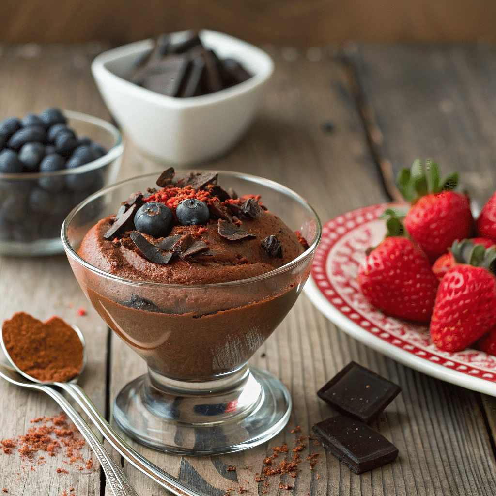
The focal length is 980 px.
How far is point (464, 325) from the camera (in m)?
0.38
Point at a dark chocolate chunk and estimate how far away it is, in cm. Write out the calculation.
Position in the image: (354, 443)
Edges: (314, 426), (392, 459)
Span in the image = sqrt((392 - 314)^2 + (459 - 426)^2) = 85 px
True span ≈ 3.0 cm
Depth = focal length * true span / span in the image = 980 * 3.0 / 85 = 34.6 cm
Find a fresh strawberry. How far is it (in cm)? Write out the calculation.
Position in the image: (434, 208)
Edges: (417, 161), (448, 247)
Span in the image = sqrt((448 - 417)^2 + (247 - 161)^2) = 91 px
True span ≈ 4.0 cm
Depth = focal length * true span / span in the image = 980 * 4.0 / 91 = 43.1 cm
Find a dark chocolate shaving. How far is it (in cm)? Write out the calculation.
Position in the image: (150, 249)
Edges: (129, 234), (168, 262)
Span in the image = sqrt((168 - 129)^2 + (262 - 234)^2) = 48 px
True span ≈ 1.6 cm
Depth = focal length * true span / span in the image = 980 * 1.6 / 48 = 32.7 cm
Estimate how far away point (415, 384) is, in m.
0.39
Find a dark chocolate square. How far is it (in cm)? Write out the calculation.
Position in the image: (358, 392)
Edges: (318, 390), (396, 395)
Span in the image = sqrt((396 - 318)^2 + (395 - 390)^2) = 78 px
True span ≈ 2.9 cm
Depth = focal length * true span / span in the image = 980 * 2.9 / 78 = 36.4 cm
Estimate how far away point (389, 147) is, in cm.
60.3
